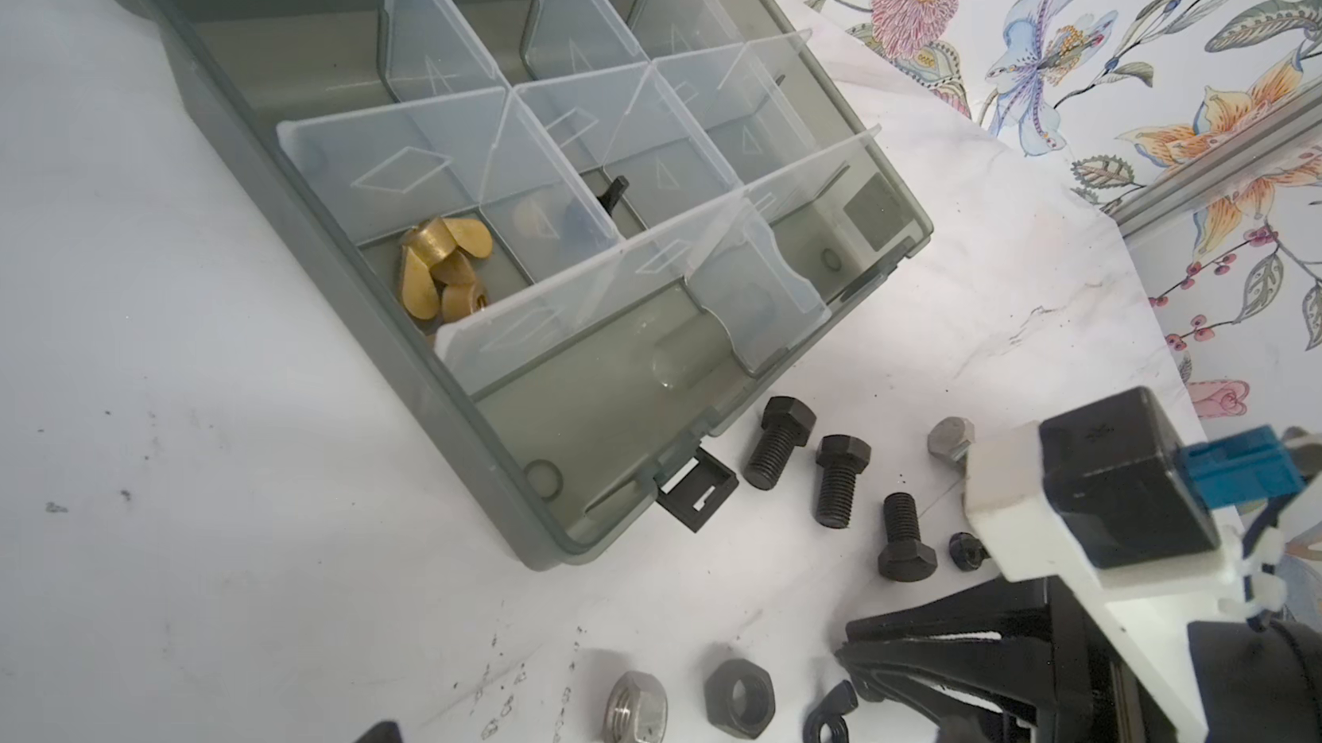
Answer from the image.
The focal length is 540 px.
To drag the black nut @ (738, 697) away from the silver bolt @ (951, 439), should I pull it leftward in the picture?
yes
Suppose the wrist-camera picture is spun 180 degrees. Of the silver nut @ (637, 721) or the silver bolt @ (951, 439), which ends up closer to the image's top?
the silver nut
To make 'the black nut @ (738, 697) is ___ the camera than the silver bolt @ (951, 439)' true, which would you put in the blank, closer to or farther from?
closer to
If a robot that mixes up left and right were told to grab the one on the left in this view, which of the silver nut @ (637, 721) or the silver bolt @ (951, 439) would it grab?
the silver bolt
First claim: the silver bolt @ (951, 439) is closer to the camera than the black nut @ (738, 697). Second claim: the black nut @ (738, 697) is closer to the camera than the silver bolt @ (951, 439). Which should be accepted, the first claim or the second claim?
the second claim
